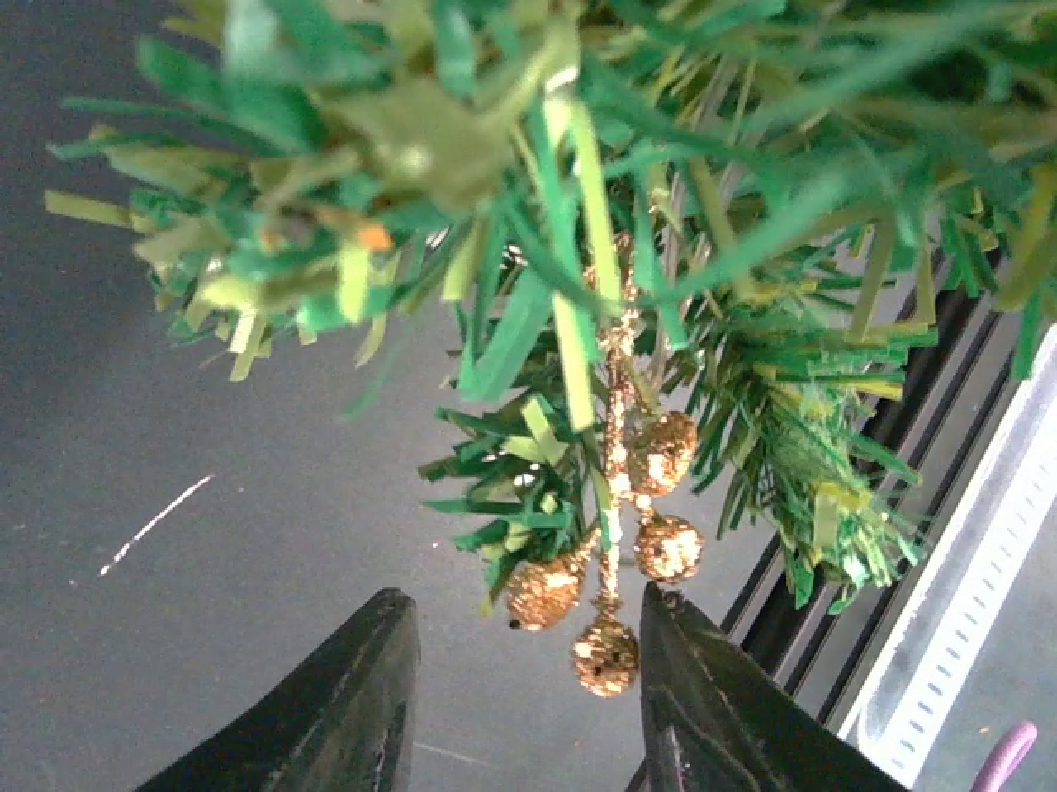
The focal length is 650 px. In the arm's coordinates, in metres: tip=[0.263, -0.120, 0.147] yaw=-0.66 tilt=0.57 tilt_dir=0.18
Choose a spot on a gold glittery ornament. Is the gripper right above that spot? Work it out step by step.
Gold glittery ornament: pixel (669, 545)
Going straight down, the gripper lands at: (534, 624)
Offset right in the picture: about 0.011 m
Offset up in the picture: about 0.016 m
Picture right, in the arm's axes = (cos(yaw), sin(yaw)) = (cos(-0.66), sin(-0.66)) = (0.790, -0.613)
Picture up, in the arm's axes = (-sin(yaw), cos(yaw)) = (0.613, 0.790)
Move = offset right * picture right + offset up * picture up = 0.011 * (0.790, -0.613) + 0.016 * (0.613, 0.790) = (0.018, 0.006) m
New position = tip + move = (0.263, -0.120) + (0.018, 0.006) = (0.281, -0.114) m
Length of the move = sqrt(0.018^2 + 0.006^2) = 0.019 m
Lined up (within 0.02 m)? 0.019 < 0.02, so yes
